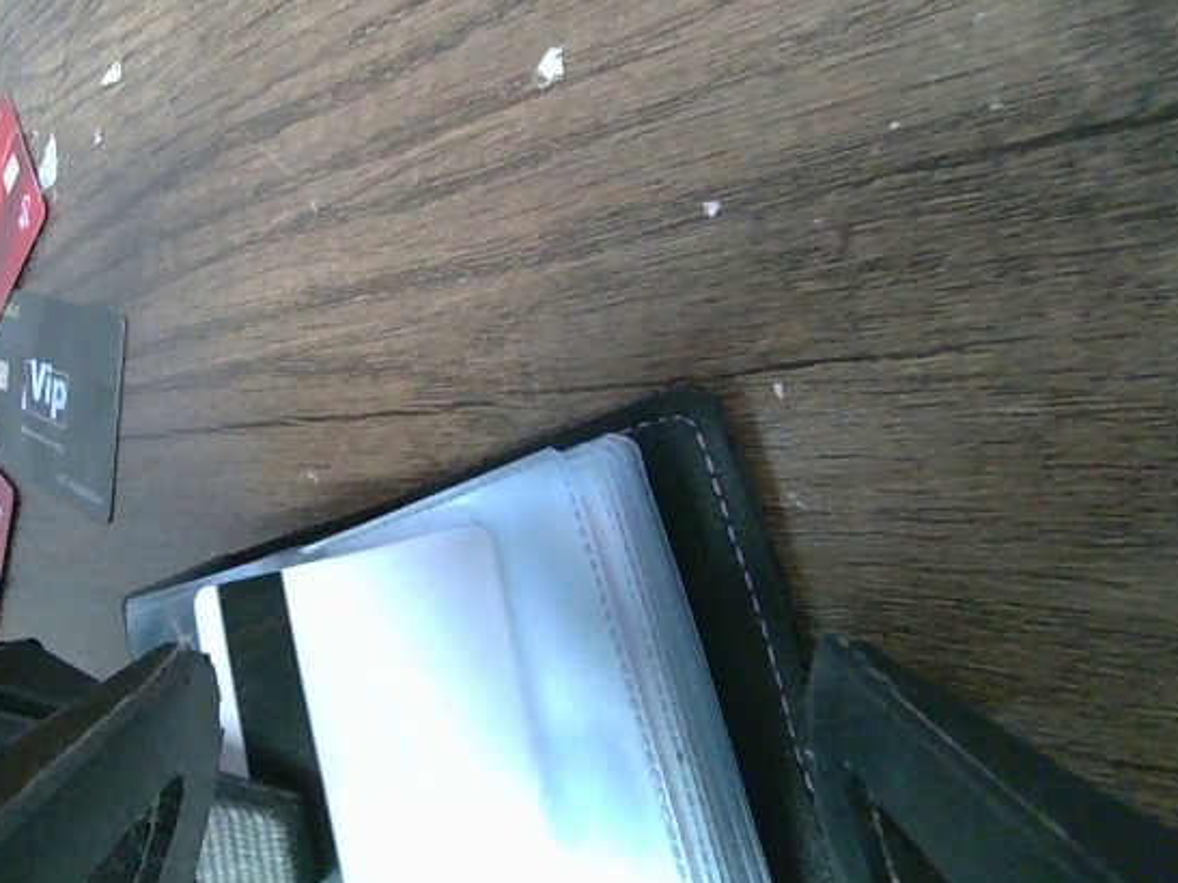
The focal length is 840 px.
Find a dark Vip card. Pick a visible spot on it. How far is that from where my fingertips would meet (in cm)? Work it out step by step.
Where the fingertips would meet: pixel (513, 695), depth ≈ 9.5 cm
Dark Vip card: pixel (52, 380), depth ≈ 23.2 cm
Ahead = object depth − fingertip depth = 23.2 − 9.5 = 13.7 cm
Right of the fingertips ≈ -12.6 cm
Down from the fingertips ≈ -3.8 cm
Distance = √(ahead² + right² + down²) = √(13.7² + (-12.6)² + (-3.8)²) = 19.0 cm
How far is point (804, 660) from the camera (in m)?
0.099
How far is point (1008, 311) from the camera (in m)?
0.086
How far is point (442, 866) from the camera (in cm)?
11.7
